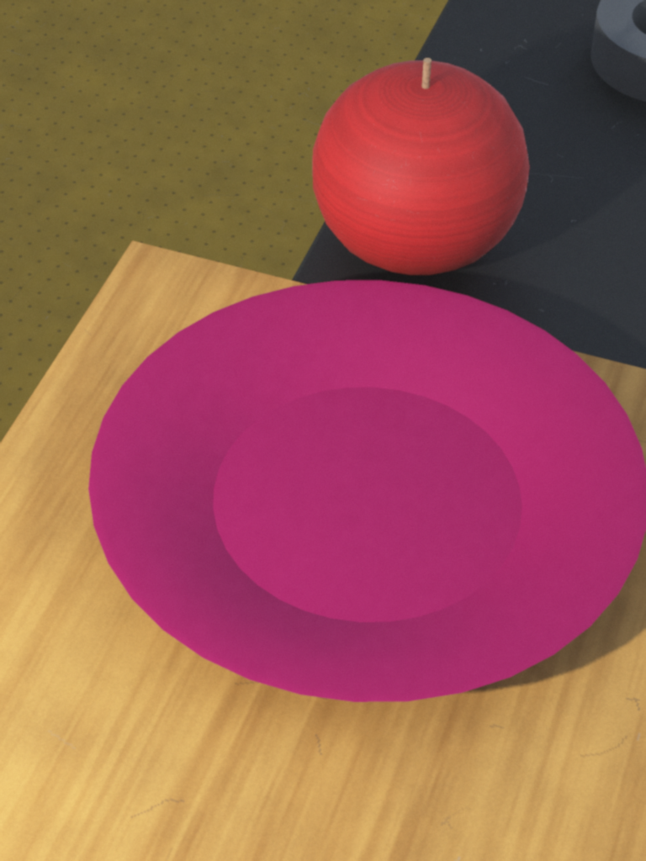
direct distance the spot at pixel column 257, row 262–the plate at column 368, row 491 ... 42.4 in
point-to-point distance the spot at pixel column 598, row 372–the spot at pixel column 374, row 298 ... 3.0 in
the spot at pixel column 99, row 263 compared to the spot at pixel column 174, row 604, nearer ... The spot at pixel column 174, row 604
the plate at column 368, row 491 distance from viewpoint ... 20.8 in
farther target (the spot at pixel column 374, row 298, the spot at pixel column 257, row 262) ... The spot at pixel column 257, row 262
